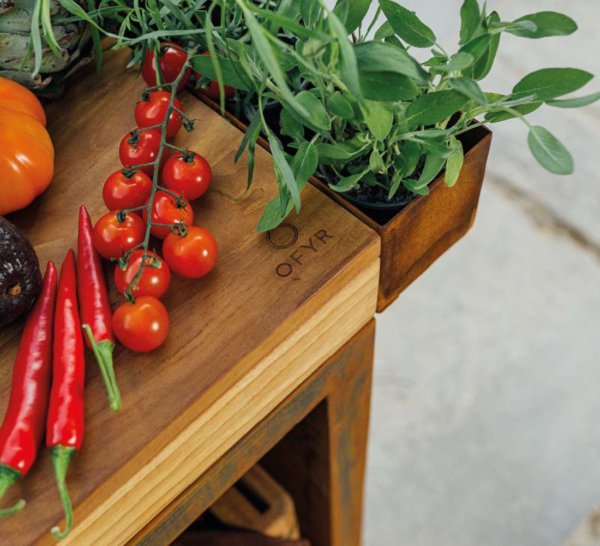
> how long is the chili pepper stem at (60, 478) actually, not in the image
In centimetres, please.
approx. 4.5 centimetres
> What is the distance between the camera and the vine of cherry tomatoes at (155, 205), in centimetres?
approx. 64.0 centimetres
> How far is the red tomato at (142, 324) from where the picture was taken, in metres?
approx. 0.593 metres
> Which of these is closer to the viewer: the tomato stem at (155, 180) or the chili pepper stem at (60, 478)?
the chili pepper stem
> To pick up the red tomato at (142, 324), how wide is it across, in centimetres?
approx. 2.9 centimetres
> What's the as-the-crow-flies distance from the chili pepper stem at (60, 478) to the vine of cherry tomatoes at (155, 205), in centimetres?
approx. 16.5 centimetres
